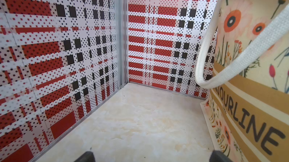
To line the gripper up with the white handle at [240, 59], it needs to move 4.0 inches right.
The forward offset of the white handle at [240, 59] from the gripper's fingertips along the approach axis is 3.0 inches.
To point right at the white handle at [240, 59], the image-frame shift for the gripper is up.
